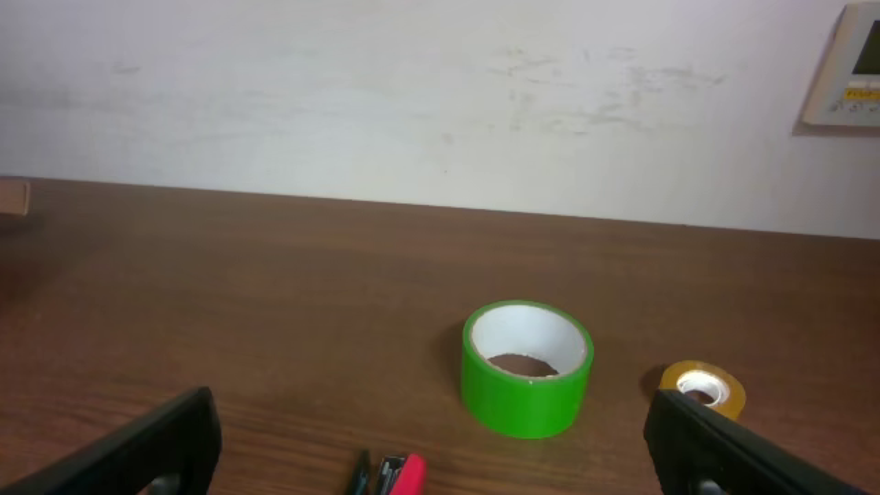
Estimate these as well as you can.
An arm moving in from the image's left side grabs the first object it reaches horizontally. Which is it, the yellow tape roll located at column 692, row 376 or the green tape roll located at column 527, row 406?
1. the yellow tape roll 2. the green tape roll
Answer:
2.
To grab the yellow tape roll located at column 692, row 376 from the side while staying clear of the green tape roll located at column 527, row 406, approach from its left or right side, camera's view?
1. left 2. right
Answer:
2.
